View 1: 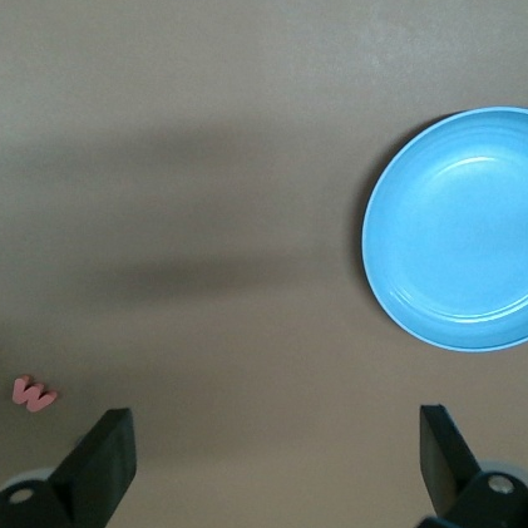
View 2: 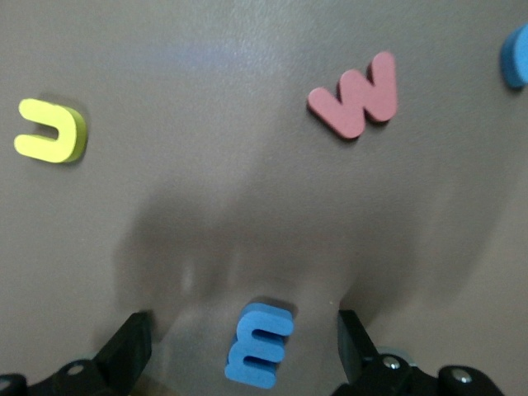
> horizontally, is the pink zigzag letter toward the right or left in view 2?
Right
